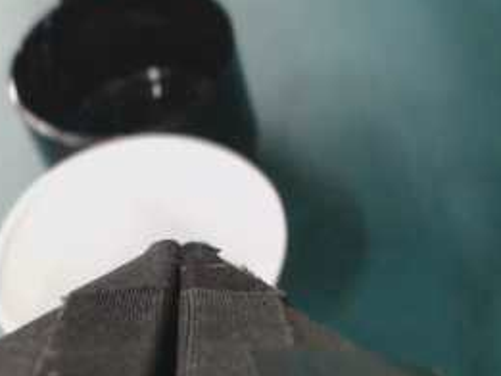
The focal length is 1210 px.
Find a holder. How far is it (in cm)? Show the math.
Position in the image: (131, 77)
Edges: (15, 56), (239, 68)
Size in pixels = sqrt((239 - 15)**2 + (68 - 56)**2) = 224 px
Real size ~ 7.3 cm
Distance = focal length * real size / size in pixels = 1210 * 7.3 / 224 = 39.4 cm
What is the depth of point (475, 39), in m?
0.438
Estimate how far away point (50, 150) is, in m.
0.368
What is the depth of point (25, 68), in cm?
38.5
